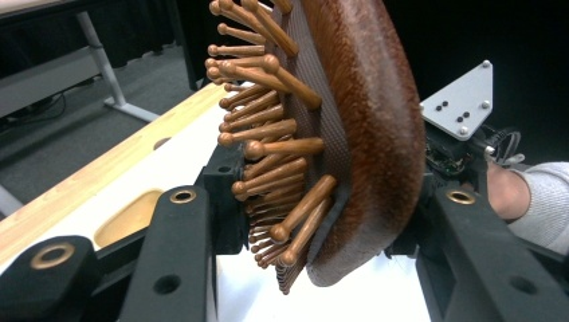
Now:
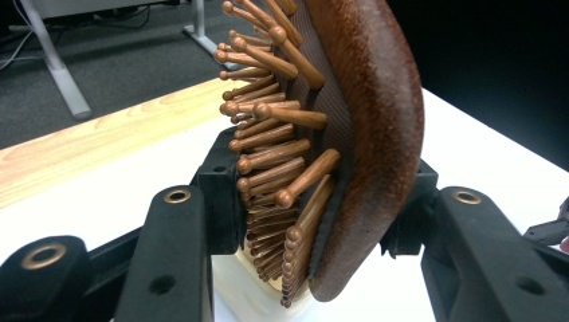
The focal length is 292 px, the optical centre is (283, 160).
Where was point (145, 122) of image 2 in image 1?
[62, 200]
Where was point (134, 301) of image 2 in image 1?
on the gripper
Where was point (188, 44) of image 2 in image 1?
[113, 116]
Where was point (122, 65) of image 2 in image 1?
[51, 156]
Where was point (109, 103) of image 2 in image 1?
hidden
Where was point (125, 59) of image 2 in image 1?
[53, 150]
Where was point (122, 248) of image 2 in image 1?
on the gripper
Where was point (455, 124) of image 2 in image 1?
hidden
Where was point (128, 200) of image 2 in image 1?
hidden
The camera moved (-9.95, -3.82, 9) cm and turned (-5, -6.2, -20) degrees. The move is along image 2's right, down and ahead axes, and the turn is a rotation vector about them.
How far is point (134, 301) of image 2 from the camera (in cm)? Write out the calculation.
Same point in image 1: it moves with the camera, so can't triangulate
Estimated depth ≈ 4.7 cm
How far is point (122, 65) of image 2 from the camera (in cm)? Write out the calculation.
Same point in image 1: (51, 156)
Lens distortion: small
With the camera's turn undone = (51, 156) rotated by (5, 6.2, 20) degrees = (113, 63)
Parallax in x = 113 - 122 = -9 px, too small to triangulate
Estimated depth ≈ 145.8 cm
